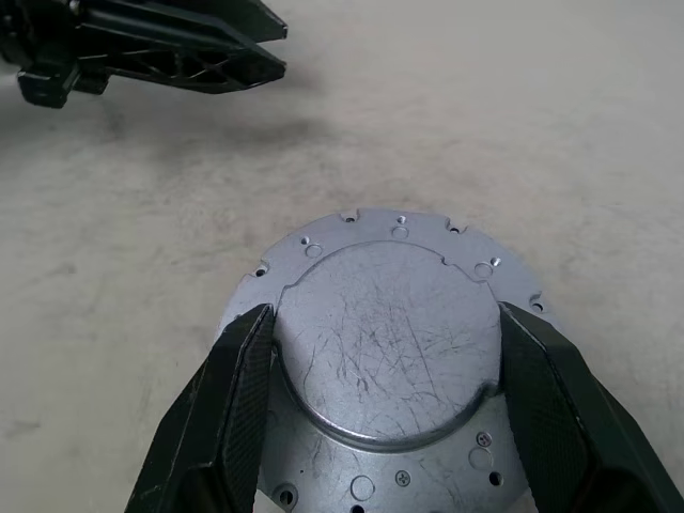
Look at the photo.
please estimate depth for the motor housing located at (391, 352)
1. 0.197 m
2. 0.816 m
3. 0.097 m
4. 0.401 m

3.

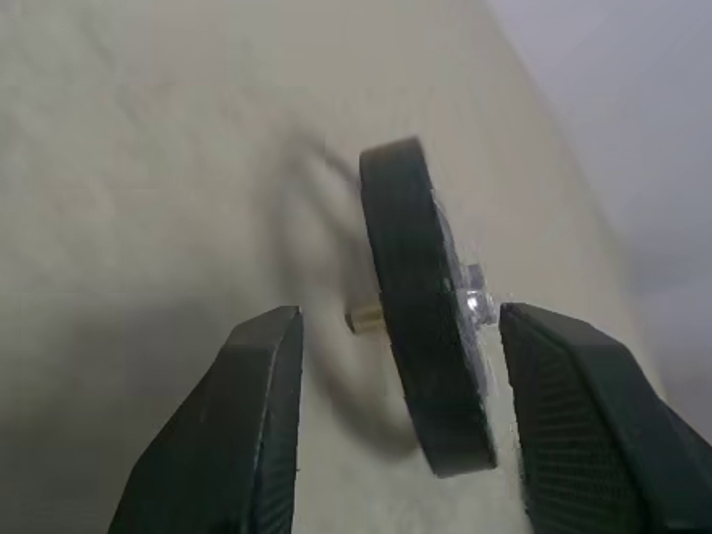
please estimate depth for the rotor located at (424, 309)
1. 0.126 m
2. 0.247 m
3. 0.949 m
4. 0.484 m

1.

